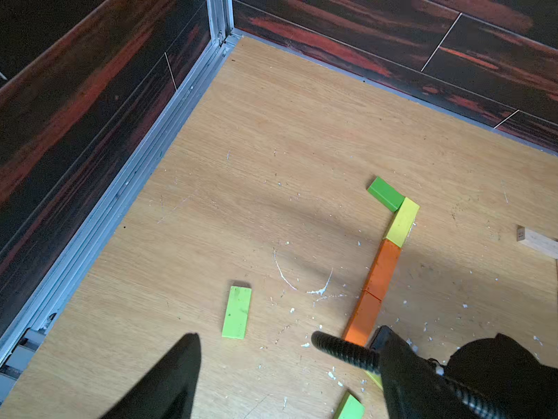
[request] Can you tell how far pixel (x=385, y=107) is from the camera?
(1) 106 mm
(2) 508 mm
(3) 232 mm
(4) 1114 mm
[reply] (2) 508 mm
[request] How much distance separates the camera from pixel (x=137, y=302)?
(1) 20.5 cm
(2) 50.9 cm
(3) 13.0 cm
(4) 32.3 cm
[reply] (4) 32.3 cm
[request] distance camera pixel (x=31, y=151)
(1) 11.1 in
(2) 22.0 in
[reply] (1) 11.1 in
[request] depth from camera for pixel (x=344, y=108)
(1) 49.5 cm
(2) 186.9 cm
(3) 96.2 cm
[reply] (1) 49.5 cm
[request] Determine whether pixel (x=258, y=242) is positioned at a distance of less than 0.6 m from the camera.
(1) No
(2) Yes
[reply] (2) Yes
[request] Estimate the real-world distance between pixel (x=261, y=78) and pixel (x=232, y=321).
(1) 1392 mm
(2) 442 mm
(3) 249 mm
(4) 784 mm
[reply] (2) 442 mm
